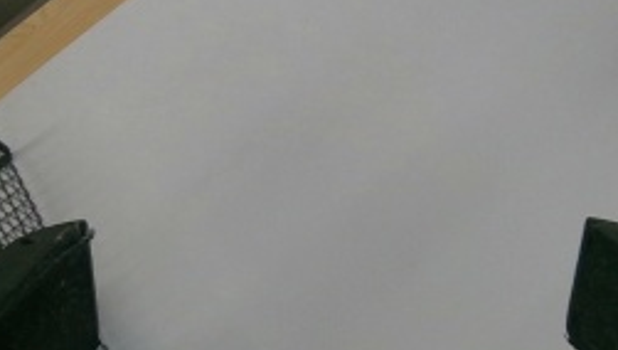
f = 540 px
**Question:** How far is pixel (577, 191) from me, looking through this camera in cm? Tell me briefly.
**Answer:** It's roughly 26.3 cm from the lens.

**Question:** Quick check: how far is pixel (304, 250) from pixel (434, 122) in cm? Tell me briefly.
**Answer:** Roughly 10.0 cm in a straight line.

**Question:** In this picture, how far from the camera is pixel (434, 122) in cm? Tell me briefly.
**Answer:** Estimated at 29.9 cm.

**Question:** Need depth of pixel (304, 250) from the camera. Give it in cm. Tell me briefly.
**Answer:** 27.9 cm.

